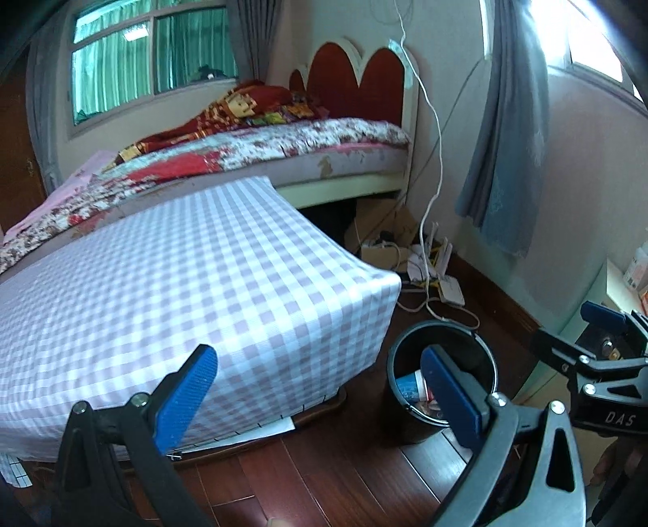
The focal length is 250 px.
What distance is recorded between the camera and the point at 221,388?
0.245 metres

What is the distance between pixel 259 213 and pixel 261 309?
25.1 centimetres

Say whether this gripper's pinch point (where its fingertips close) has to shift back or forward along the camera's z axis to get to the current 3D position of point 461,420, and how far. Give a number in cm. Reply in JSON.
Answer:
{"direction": "back", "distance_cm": 6.3}

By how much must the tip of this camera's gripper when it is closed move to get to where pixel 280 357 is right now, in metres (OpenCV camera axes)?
(-0.039, 0.054, 0.132)

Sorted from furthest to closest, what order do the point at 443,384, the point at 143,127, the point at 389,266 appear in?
the point at 143,127 → the point at 389,266 → the point at 443,384

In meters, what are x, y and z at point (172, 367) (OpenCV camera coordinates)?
(-0.148, 0.093, 0.212)

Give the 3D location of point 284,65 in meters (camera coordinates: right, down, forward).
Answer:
(-0.273, -1.840, 1.564)

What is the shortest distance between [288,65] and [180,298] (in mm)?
2274

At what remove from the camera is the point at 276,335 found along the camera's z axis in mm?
251

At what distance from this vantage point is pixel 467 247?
90.3 cm

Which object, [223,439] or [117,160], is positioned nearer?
[223,439]

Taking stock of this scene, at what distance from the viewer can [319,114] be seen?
134.0 cm

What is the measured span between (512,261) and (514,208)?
0.987 ft

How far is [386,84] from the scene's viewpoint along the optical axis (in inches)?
34.42

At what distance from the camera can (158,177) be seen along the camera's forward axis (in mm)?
583

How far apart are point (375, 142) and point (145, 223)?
0.861 m

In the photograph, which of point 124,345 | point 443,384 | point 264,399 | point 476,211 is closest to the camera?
point 443,384

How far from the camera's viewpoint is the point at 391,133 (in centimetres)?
86.1

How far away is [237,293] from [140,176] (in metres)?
0.625

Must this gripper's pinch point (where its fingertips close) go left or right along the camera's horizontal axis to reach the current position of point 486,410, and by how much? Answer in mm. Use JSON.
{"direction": "right", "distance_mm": 57}

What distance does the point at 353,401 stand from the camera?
0.593m

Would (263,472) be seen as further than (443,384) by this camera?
Yes

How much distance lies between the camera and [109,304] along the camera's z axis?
0.904 ft

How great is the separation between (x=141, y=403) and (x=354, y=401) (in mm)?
623

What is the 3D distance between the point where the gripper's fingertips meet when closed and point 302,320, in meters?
0.132

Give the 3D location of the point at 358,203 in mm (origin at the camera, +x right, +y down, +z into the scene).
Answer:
(193, -336, 1091)

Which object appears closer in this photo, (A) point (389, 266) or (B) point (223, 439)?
(B) point (223, 439)
